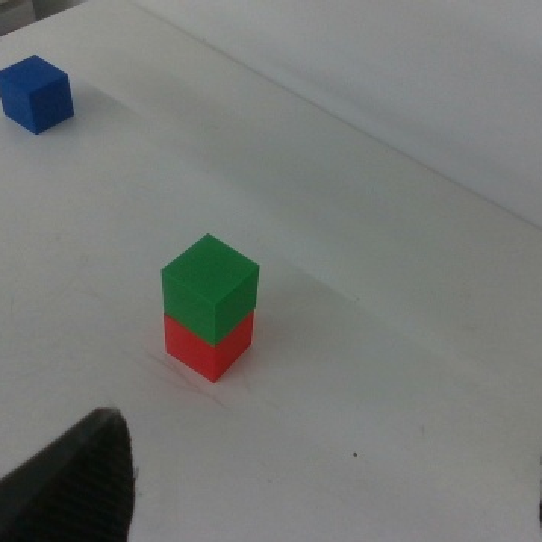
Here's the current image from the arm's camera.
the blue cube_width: 0.08 metres
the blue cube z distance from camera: 0.66 metres
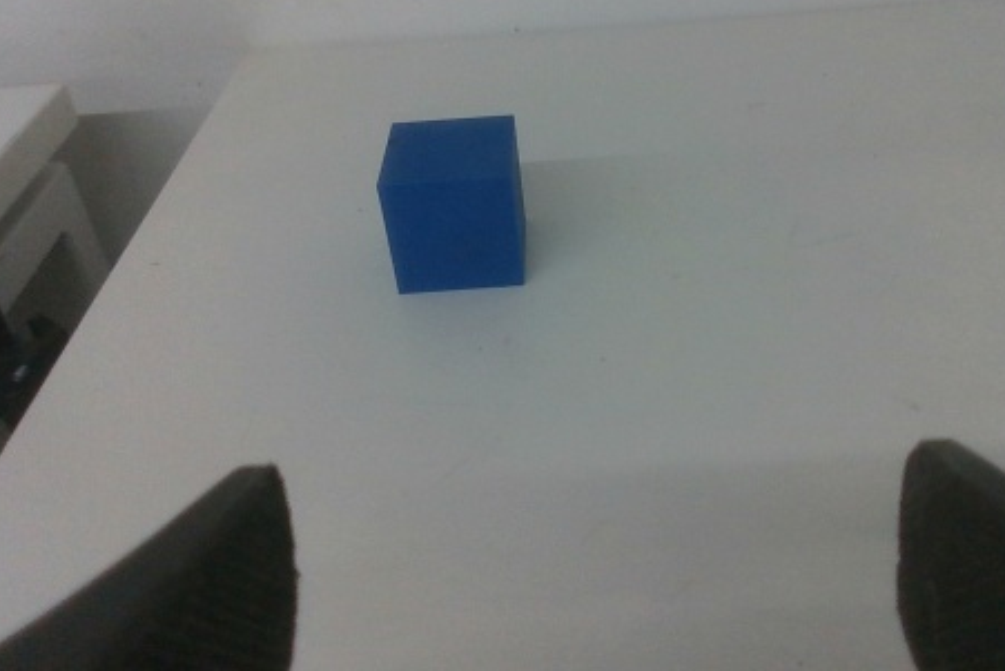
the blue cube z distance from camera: 0.37 metres
